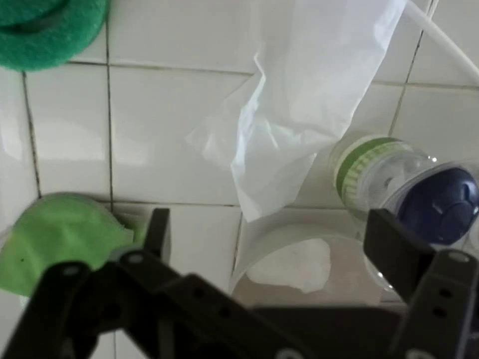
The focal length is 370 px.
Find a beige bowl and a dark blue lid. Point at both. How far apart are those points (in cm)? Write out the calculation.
Beige bowl: at (354, 271), depth: about 30.8 cm
Dark blue lid: at (438, 204), depth: about 21.2 cm
Gap across the image: about 6.4 cm
Depth gap = 30.8 - 21.2 = 9.6 cm
Distance = sqrt(gap across the image^2 + depth gap^2) = sqrt(6.4^2 + 9.6^2) = 11.5 cm
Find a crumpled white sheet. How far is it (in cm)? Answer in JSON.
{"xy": [305, 85], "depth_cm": 25.8}
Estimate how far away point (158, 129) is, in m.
0.282
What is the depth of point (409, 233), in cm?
13.2
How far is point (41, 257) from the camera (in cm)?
31.0
